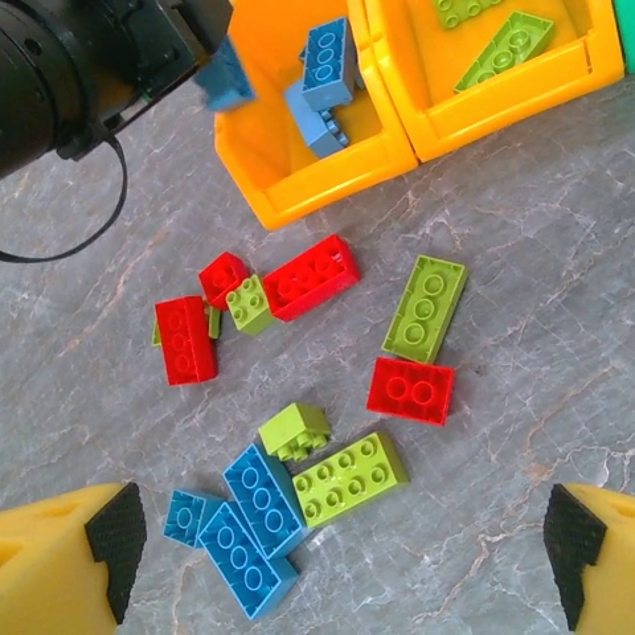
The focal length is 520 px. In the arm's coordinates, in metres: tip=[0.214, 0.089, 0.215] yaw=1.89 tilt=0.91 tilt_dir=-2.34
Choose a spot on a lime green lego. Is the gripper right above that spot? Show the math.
Lime green lego: at (437, 281)
Going straight down, the gripper lands at: (550, 493)
Error right in the picture ≈ -0.051 m
Error up in the picture ≈ 0.123 m
Picture right, in the arm's axes = (cos(yaw), sin(yaw)) = (cos(1.89), sin(1.89)) = (-0.314, 0.949)
Picture up, in the arm's axes = (-sin(yaw), cos(yaw)) = (-0.949, -0.314)
Move = error right × picture right + error up × picture up = -0.051 × (-0.314, 0.949) + 0.123 × (-0.949, -0.314) = (-0.101, -0.087) m
Goal = tip + move = (0.214, 0.089) + (-0.101, -0.087) = (0.113, 0.002) m
Length of the move = √((-0.101)² + (-0.087)²) = 0.133 m
Lined up (within 0.02 m)? 0.133 ≥ 0.02, so no
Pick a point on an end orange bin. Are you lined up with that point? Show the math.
End orange bin: at (246, 144)
Going straight down, the gripper lands at: (550, 493)
Error right in the picture ≈ -0.166 m
Error up in the picture ≈ 0.233 m
Picture right, in the arm's axes = (cos(yaw), sin(yaw)) = (cos(1.89), sin(1.89)) = (-0.314, 0.949)
Picture up, in the arm's axes = (-sin(yaw), cos(yaw)) = (-0.949, -0.314)
Move = error right × picture right + error up × picture up = -0.166 × (-0.314, 0.949) + 0.233 × (-0.949, -0.314) = (-0.169, -0.231) m
Goal = tip + move = (0.214, 0.089) + (-0.169, -0.231) = (0.045, -0.142) m
Length of the move = √((-0.169)² + (-0.231)²) = 0.286 m
Lined up (within 0.02 m)? 0.286 ≥ 0.02, so no
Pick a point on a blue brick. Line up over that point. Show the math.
Blue brick: at (258, 581)
Going straight down, the gripper lands at: (550, 493)
Error right in the picture ≈ -0.169 m
Error up in the picture ≈ -0.052 m
Picture right, in the arm's axes = (cos(yaw), sin(yaw)) = (cos(1.89), sin(1.89)) = (-0.314, 0.949)
Picture up, in the arm's axes = (-sin(yaw), cos(yaw)) = (-0.949, -0.314)
Move = error right × picture right + error up × picture up = -0.169 × (-0.314, 0.949) + (-0.052) × (-0.949, -0.314) = (0.102, -0.144) m
Goal = tip + move = (0.214, 0.089) + (0.102, -0.144) = (0.316, -0.055) m
Length of the move = √(0.102² + (-0.144)²) = 0.176 m
Lined up already (within 0.02 m)? 0.176 ≥ 0.02, so no
